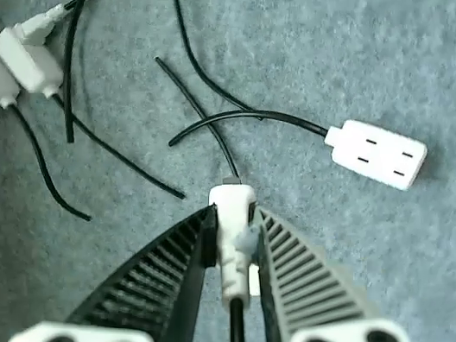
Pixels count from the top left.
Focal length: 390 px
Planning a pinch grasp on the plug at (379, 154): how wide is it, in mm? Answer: Looks like 29mm.
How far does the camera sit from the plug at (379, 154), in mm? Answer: It's about 224mm away.
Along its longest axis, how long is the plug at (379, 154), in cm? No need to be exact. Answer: Best guess, 6cm.
